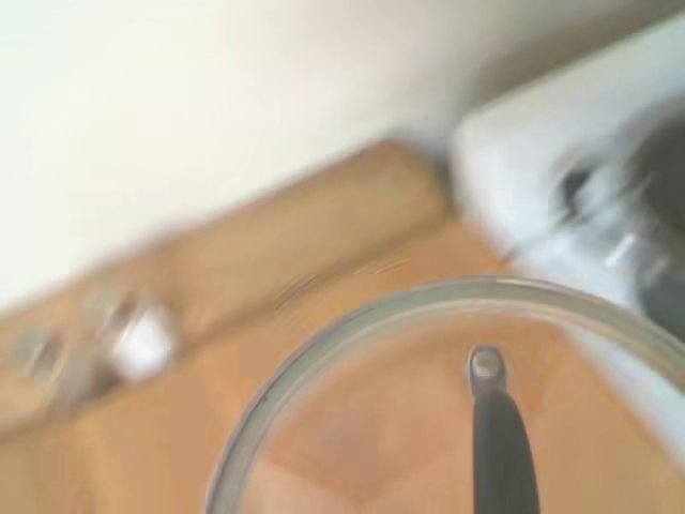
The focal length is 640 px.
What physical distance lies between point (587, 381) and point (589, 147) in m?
0.177

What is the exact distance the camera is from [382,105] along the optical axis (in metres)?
0.563

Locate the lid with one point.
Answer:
(428, 376)

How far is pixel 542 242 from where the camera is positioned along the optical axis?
50.8 cm

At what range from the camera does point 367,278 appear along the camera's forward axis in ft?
1.703

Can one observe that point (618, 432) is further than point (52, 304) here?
No

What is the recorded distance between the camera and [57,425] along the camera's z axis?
0.492m

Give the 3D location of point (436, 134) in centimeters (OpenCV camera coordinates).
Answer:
(8.1, -12.0, 61.1)

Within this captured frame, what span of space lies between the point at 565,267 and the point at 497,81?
8.24 inches

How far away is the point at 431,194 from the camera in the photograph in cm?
55.8

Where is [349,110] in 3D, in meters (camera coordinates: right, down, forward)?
(-0.002, -0.128, 0.550)

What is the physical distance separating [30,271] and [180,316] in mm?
131

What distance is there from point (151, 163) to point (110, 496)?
0.246 m

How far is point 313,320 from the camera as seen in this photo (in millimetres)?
504

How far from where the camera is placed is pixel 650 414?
42.4 cm

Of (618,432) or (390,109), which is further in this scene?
(390,109)

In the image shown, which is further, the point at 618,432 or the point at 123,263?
the point at 123,263

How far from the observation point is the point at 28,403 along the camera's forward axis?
508 millimetres
